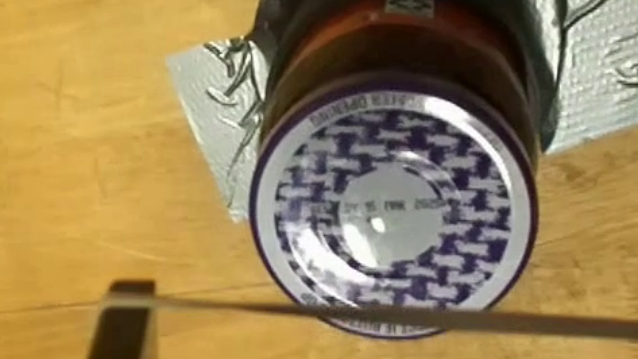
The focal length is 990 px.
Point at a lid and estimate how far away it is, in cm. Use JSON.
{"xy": [395, 188], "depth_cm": 23.0}
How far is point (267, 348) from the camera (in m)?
0.412
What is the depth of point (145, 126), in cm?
38.1
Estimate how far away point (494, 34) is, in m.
0.270
